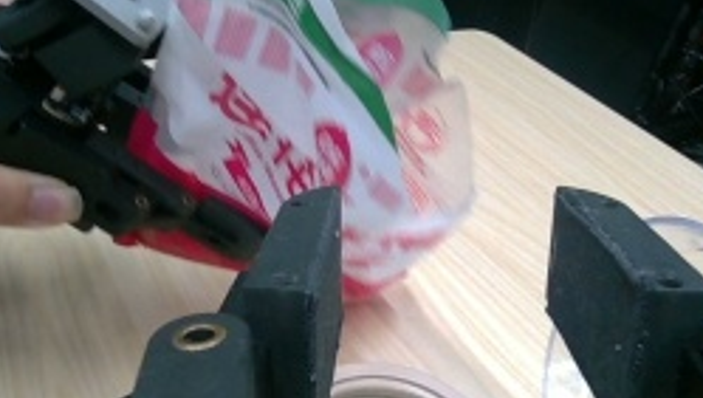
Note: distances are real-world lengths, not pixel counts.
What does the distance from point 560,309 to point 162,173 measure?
186 mm

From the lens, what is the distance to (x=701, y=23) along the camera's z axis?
1.77m

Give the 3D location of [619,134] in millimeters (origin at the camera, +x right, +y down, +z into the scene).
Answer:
(257, -62, 568)

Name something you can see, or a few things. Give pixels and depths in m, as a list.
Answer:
- bag [292, 97]: 0.181 m

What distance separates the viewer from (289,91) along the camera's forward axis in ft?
0.59

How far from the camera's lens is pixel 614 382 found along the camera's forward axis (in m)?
0.08

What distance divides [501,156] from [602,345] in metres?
0.43

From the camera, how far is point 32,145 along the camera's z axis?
0.22 metres

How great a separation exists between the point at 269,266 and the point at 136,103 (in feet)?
0.59

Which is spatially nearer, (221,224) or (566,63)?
(221,224)

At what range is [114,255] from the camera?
1.150ft

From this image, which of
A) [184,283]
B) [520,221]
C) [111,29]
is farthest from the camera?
[520,221]

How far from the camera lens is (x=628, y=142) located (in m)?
0.56

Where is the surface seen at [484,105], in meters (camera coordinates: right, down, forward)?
(0.126, -0.088, 0.570)

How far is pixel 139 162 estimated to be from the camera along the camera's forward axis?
0.24 m

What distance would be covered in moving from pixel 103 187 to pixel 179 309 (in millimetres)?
114

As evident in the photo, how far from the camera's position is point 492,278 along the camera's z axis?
1.246 ft

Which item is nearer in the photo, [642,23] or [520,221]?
[520,221]
